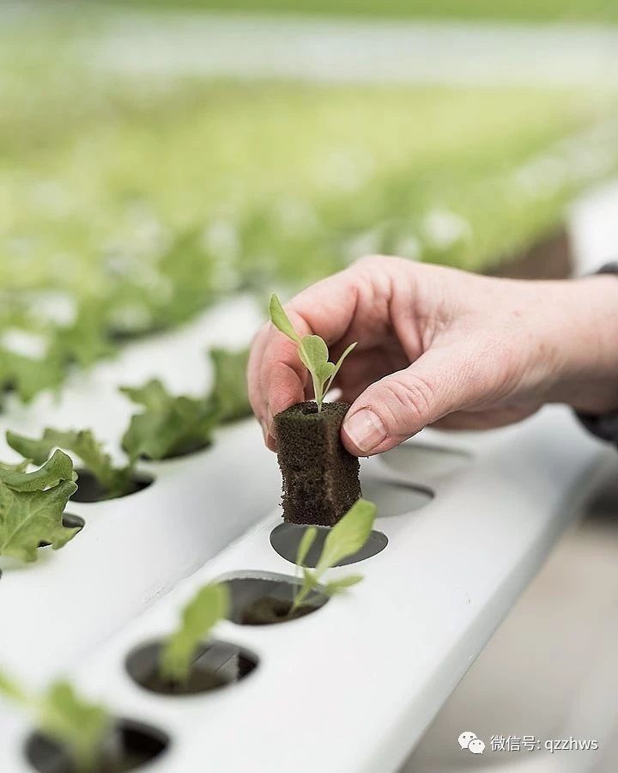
Question: The circular planting hole seen at (202, 667) vs the small sprout in hole seen at (81, 450), which is nearer the lens?
Answer: The circular planting hole

Question: Looking at this photo, what's the depth of the seedling seen at (187, 412)? Measure in cm. No need to be exact. Don't use digits.
Answer: Sixty-seven centimetres

Question: Tell me if the spot at pixel (445, 612) is nearer to the camera than 30 centimetres. True or false?
Answer: False

